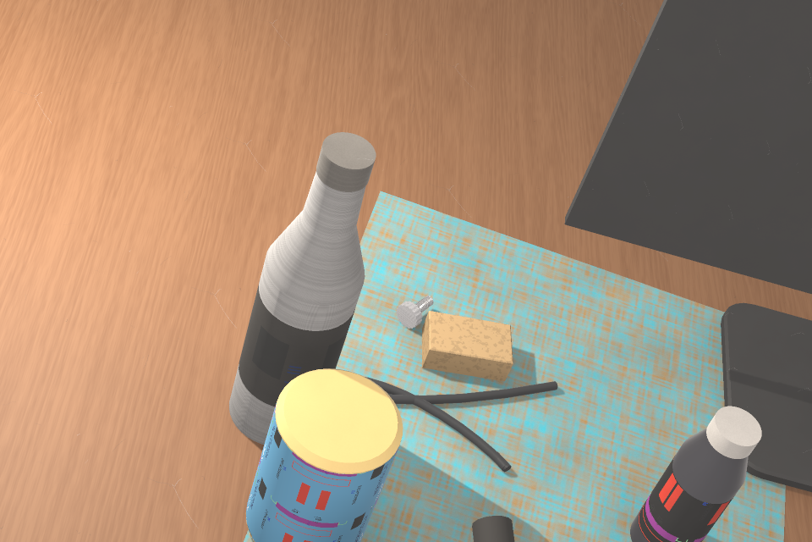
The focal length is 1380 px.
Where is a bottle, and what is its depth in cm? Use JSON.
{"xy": [305, 287], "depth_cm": 79.2}
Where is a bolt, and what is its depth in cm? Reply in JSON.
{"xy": [413, 312], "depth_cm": 98.0}
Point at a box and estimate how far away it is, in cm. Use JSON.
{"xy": [467, 346], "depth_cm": 96.5}
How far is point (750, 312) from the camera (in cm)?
108.2
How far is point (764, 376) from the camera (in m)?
1.036
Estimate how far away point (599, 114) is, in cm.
123.2
